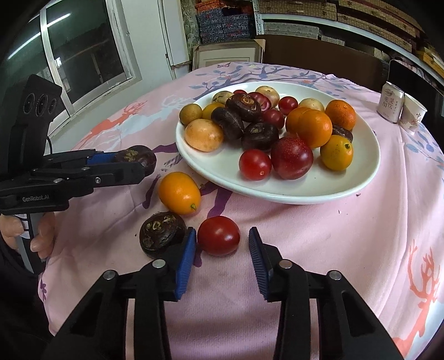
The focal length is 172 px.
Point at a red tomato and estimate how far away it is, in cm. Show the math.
Position in the image: (218, 235)
Opposite edges: (197, 235), (240, 235)
Apparent size = 240 − 197 = 43 px
Actual size ≈ 3.0 cm
Depth = focal length × actual size ÷ apparent size = 172 × 3.0 ÷ 43 = 12.0 cm
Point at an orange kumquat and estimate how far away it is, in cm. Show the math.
Position in the image: (180, 192)
Opposite edges: (165, 175), (194, 213)
Apparent size = √((194 − 165)² + (213 − 175)²) = 48 px
Actual size ≈ 4.1 cm
Depth = focal length × actual size ÷ apparent size = 172 × 4.1 ÷ 48 = 14.7 cm
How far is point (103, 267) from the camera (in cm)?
12.1
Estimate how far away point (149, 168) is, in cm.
14.1
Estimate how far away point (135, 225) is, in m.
0.151
